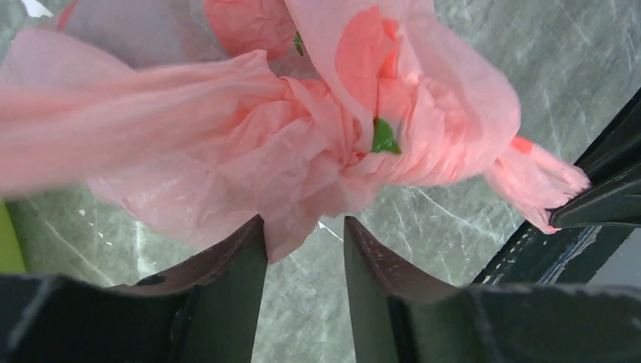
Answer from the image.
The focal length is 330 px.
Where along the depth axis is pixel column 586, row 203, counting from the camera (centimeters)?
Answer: 17.9 cm
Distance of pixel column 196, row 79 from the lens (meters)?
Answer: 0.143 m
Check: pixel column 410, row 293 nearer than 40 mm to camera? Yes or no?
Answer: no
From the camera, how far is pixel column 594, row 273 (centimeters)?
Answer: 36.7 cm
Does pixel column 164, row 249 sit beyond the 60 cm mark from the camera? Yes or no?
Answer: no
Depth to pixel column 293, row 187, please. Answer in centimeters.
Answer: 13.9 cm
